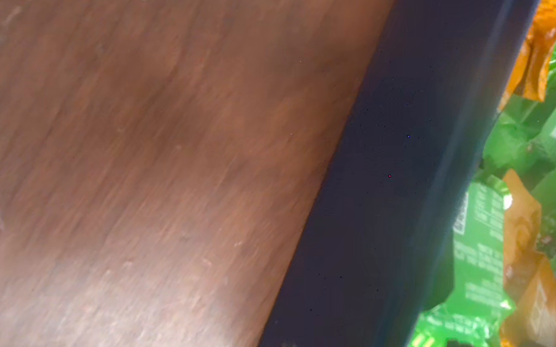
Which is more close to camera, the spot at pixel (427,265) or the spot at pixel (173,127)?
the spot at pixel (427,265)
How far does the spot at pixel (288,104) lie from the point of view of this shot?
13.9 cm
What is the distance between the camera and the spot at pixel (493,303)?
13.4 cm
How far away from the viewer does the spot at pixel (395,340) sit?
10.8 cm
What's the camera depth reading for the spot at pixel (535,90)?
14.2 cm
